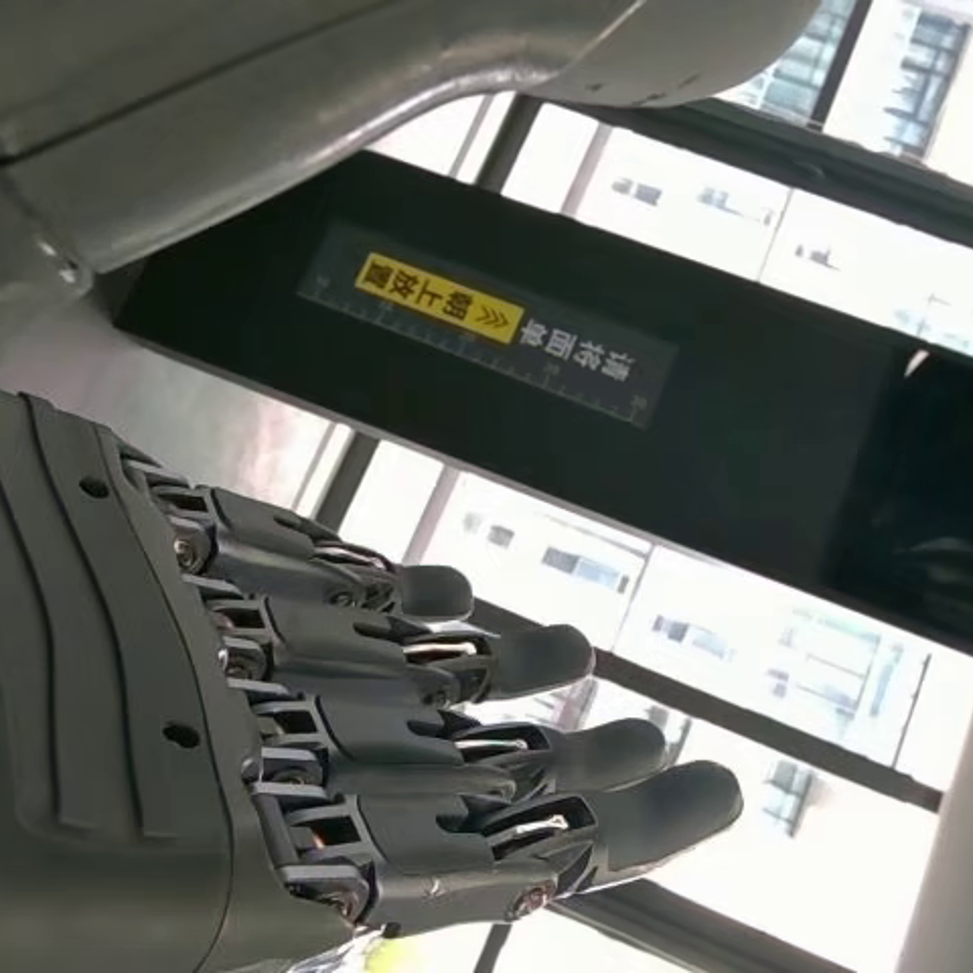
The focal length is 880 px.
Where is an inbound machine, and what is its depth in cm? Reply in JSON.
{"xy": [826, 448], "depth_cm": 42.3}
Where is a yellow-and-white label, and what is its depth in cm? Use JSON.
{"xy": [501, 327], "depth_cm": 44.9}
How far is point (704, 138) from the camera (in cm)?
262.4
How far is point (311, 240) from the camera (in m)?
0.466
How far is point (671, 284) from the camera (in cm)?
44.6
